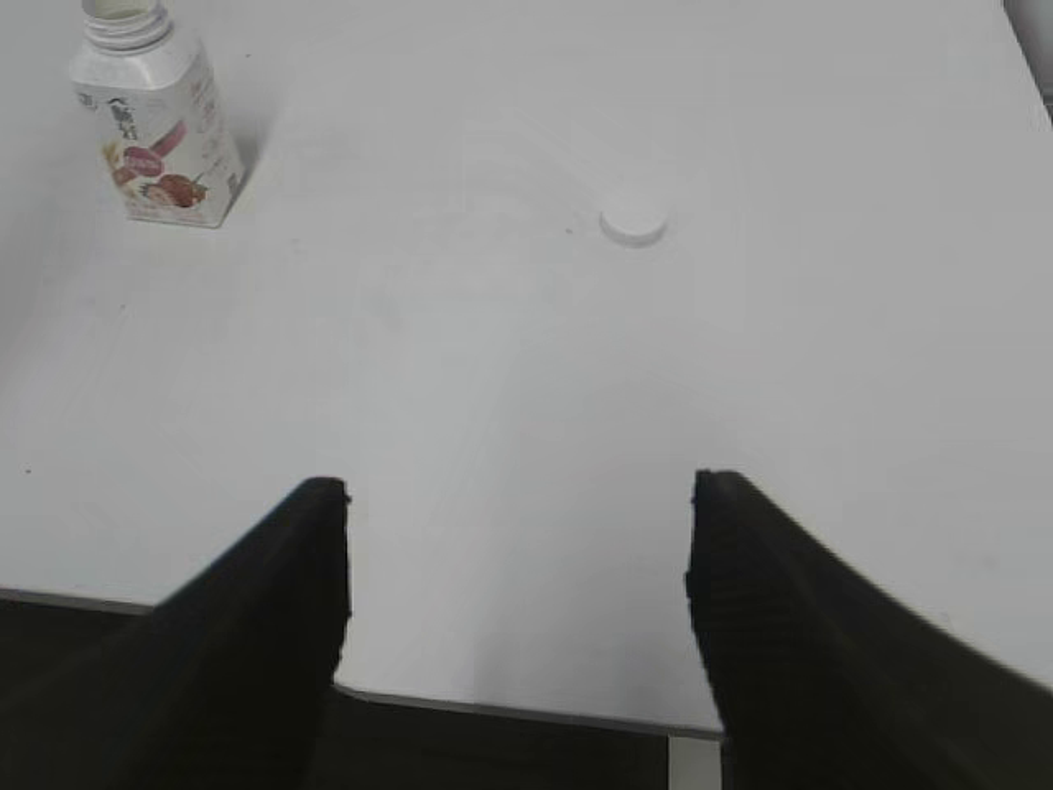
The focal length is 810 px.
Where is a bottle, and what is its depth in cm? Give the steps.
Position in the image: (140, 73)
Opposite edges: (98, 131), (217, 91)
Span in the image = √((217 − 98)² + (131 − 91)²) = 126 px
True span ≈ 6.2 cm
Depth = focal length × true span ÷ span in the image = 810 × 6.2 ÷ 126 = 39.9 cm
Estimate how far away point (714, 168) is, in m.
0.516
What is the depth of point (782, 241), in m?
0.480
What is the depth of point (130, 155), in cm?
42.4
